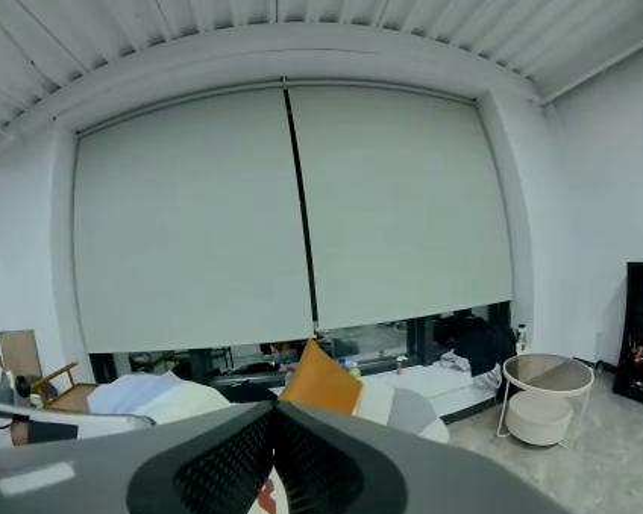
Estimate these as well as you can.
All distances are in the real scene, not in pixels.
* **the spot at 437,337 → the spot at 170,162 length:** 2.49 m.
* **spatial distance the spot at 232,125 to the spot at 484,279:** 2.12 m.
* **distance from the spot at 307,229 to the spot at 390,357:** 1.15 m.
